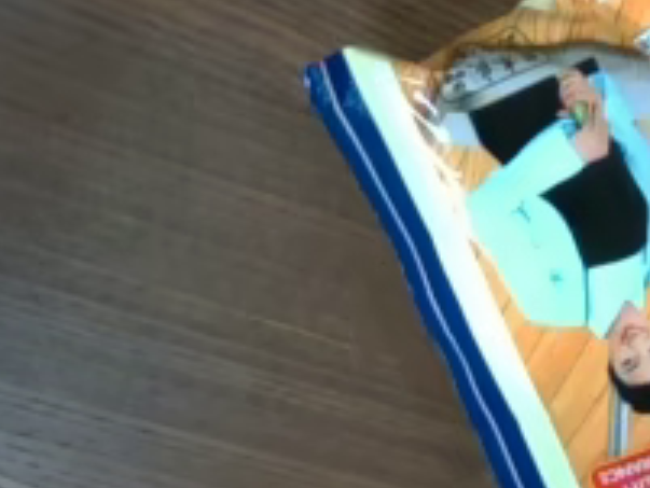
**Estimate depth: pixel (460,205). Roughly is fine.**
23 centimeters

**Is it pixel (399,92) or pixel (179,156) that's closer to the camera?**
Pixel (399,92)

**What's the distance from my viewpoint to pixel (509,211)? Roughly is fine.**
23 centimeters

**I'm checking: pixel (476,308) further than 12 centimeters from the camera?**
Yep

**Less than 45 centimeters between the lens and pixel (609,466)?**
Yep

